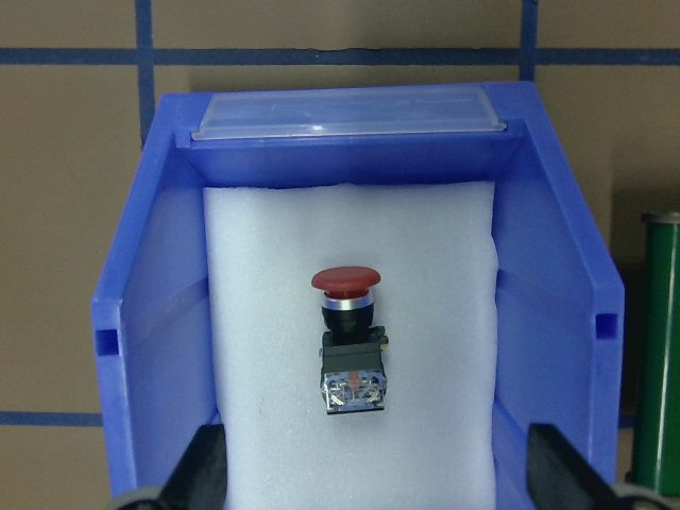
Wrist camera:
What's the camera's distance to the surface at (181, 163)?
259 millimetres.
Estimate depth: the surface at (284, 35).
301 millimetres.
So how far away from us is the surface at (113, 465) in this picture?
207 millimetres.
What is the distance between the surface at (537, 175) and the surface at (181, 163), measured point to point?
180 millimetres.
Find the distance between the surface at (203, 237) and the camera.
289 millimetres.
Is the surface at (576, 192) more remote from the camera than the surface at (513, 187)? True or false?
False.
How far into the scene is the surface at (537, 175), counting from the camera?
237 millimetres.
